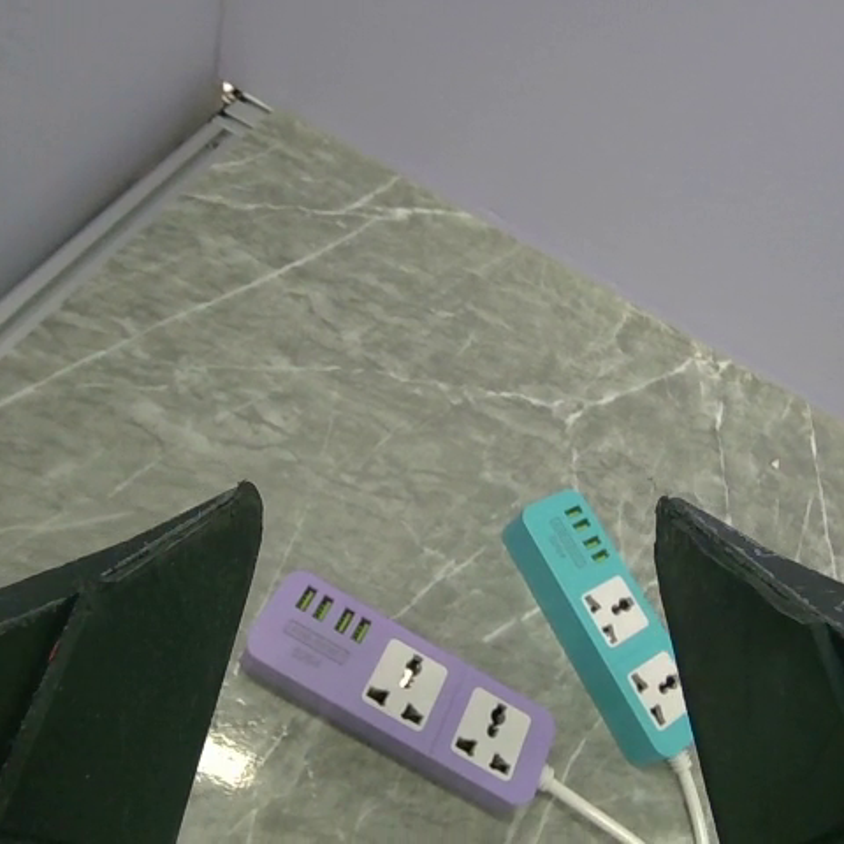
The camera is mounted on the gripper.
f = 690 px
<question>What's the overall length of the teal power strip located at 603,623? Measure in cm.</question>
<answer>Around 15.6 centimeters.</answer>
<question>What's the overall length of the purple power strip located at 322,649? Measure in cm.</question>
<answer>Around 15.7 centimeters.</answer>
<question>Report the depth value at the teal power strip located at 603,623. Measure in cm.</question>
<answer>Around 39.4 centimeters.</answer>
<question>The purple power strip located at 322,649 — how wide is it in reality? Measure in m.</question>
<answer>Around 0.054 meters.</answer>
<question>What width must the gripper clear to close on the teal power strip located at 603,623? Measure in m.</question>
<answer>Around 0.056 meters.</answer>
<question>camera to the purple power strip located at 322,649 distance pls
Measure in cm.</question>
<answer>Around 32.9 centimeters.</answer>
